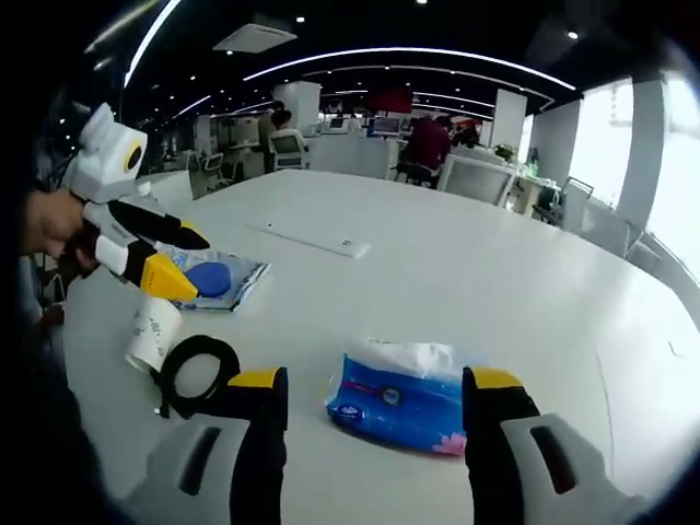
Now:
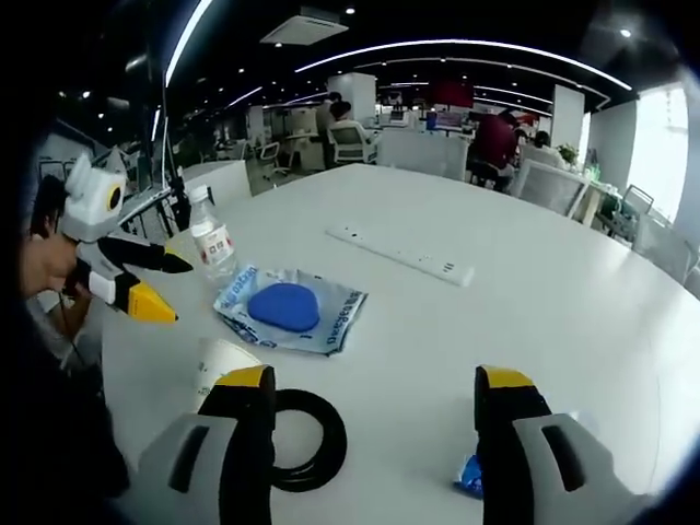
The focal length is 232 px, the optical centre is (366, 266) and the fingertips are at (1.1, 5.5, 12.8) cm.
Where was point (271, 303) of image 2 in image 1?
[195, 277]
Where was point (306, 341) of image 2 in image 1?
[217, 301]
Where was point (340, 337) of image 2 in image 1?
[240, 293]
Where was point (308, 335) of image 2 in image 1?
[220, 297]
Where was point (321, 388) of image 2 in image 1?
[223, 335]
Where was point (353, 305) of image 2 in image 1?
[255, 272]
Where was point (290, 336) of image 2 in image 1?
[206, 299]
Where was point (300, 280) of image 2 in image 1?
[219, 259]
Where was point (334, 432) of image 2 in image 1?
[227, 365]
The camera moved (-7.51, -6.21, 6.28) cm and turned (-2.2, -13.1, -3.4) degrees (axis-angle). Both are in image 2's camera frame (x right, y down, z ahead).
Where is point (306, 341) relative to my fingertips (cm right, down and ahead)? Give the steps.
In image 1: (217, 301)
Lens distortion: noticeable, but triangulation still works here
With the camera's turn undone = (217, 301) rotated by (2.2, 13.1, 3.4) degrees = (282, 282)
Shift in y = 282 - 341 = -59 px
Pixels from centre = 282 - 266 = 16 px
Depth = (focal length * move down - pixels from centre * move ahead) / shift = (232 * (-6.21) - 16 * 6.28) / (-59) = (-1440.72 - 100.48) / (-59) = -1541.2 / (-59) = 26.1 cm
Right of the camera ≈ -7.2 cm
Down from the camera ≈ 9.1 cm
Offset = (right, down, depth) - fingertips = (-7.2, 9.1, 26.1) - (1.1, 5.5, 12.8) = (-8.3, 3.6, 13.3) cm
Would the fingertips close on that exact spot? no
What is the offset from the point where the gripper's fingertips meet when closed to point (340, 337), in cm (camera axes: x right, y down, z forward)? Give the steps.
In image 1: (240, 293)
Lens distortion: noticeable, but triangulation still works here
With the camera's turn undone = (240, 293) rotated by (2.2, 13.1, 3.4) degrees = (301, 277)
Shift in y = 277 - 337 = -60 px
Pixels from centre = 277 - 266 = 11 px
Depth = (focal length * move down - pixels from centre * move ahead) / shift = (232 * (-6.21) - 11 * 6.28) / (-60) = (-1440.72 - 69.08) / (-60) = -1509.8 / (-60) = 25.2 cm
Right of the camera ≈ -3.0 cm
Down from the camera ≈ 8.0 cm
Offset = (right, down, depth) - fingertips = (-3.0, 8.0, 25.2) - (1.1, 5.5, 12.8) = (-4.1, 2.5, 12.4) cm
Would the fingertips close on that exact spot? no
